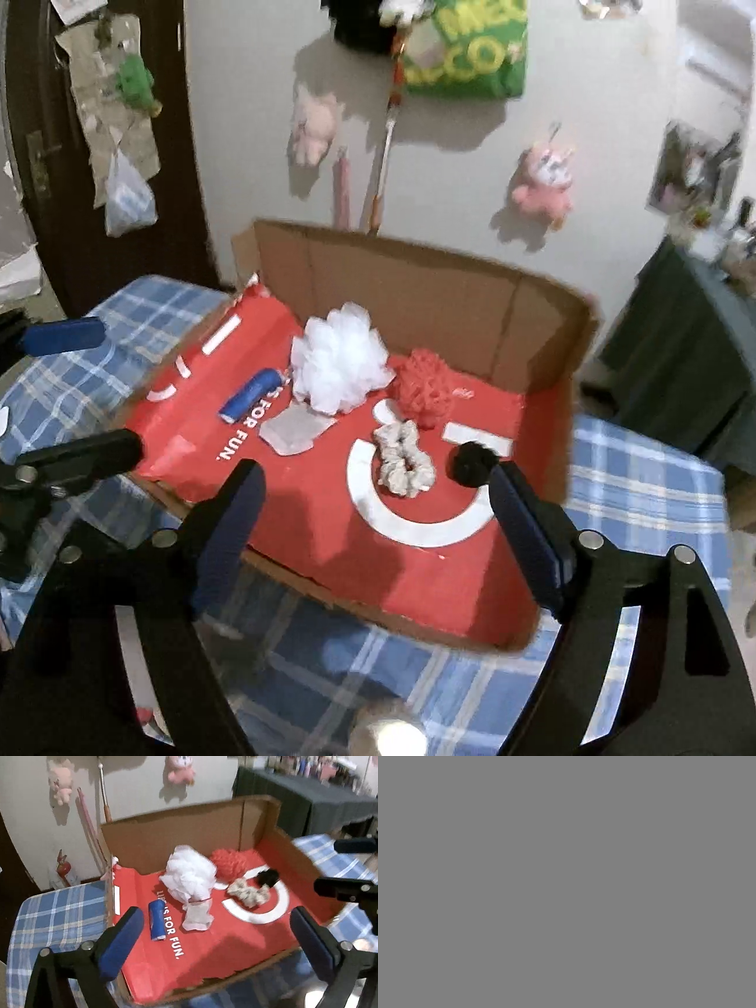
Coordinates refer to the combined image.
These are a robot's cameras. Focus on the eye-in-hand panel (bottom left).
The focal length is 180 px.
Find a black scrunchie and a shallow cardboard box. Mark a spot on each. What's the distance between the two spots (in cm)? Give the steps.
Black scrunchie: at (267, 877), depth ≈ 34.7 cm
Shallow cardboard box: at (187, 826), depth ≈ 34.5 cm
Offset across the image ≈ 18.8 cm
Depth offset = 34.7 - 34.5 = 0.2 cm
Distance = √(offset across the image² + depth offset²) = √(18.8² + 0.2²) = 18.8 cm
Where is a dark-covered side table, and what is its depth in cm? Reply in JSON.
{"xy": [304, 794], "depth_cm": 77.7}
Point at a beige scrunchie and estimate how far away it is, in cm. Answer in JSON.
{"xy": [249, 891], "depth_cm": 32.1}
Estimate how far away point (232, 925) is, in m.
0.289
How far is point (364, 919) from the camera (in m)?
0.281
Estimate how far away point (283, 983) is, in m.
0.208
